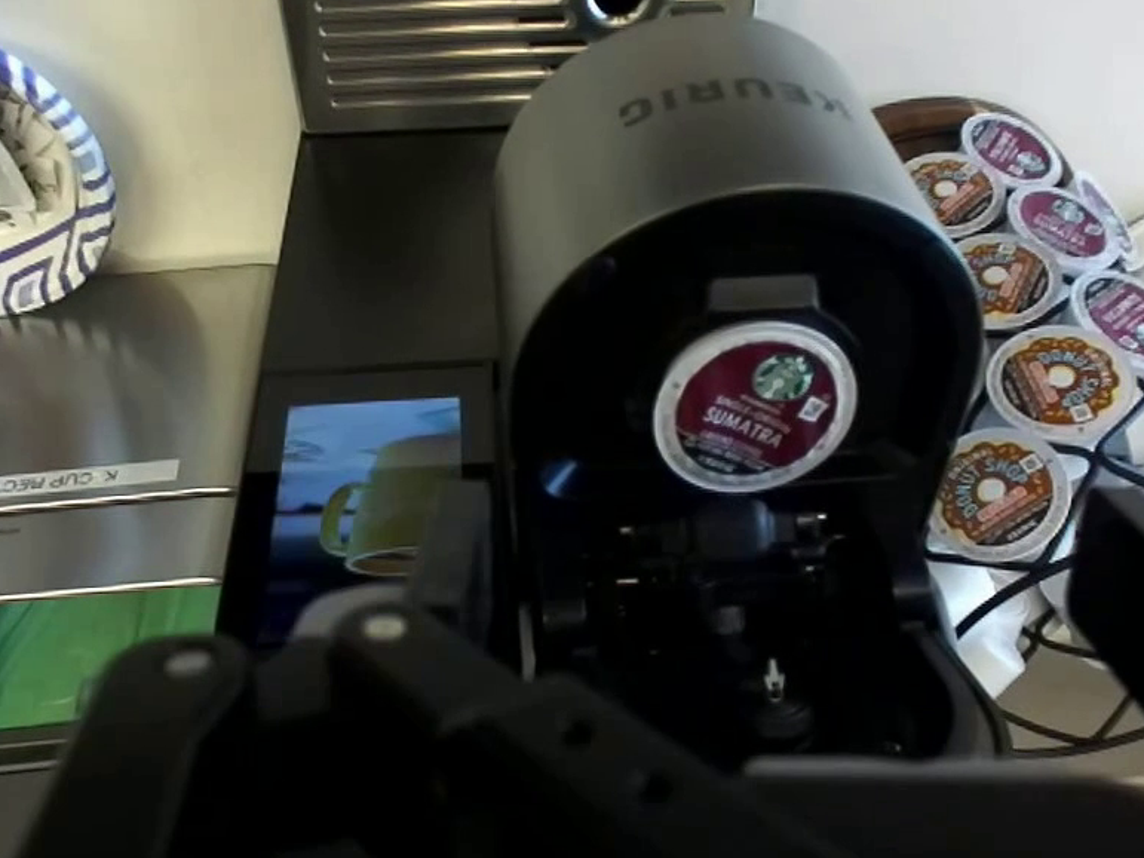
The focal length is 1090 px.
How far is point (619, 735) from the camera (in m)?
0.09
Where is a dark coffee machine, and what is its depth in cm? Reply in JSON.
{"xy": [684, 129], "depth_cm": 25.3}
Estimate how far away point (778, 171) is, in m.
0.24
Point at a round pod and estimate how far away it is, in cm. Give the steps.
Location: (757, 407)
Endpoints: (653, 434), (855, 379)
Size in the image = √((855 - 653)² + (434 - 379)²) = 209 px
Physical size ≈ 5.0 cm
Distance from the camera = focal length · physical size / size in the image = 1090 · 5.0 / 209 = 26.1 cm
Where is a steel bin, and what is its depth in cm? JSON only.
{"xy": [49, 395], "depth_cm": 50.2}
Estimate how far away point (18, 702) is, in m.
0.51
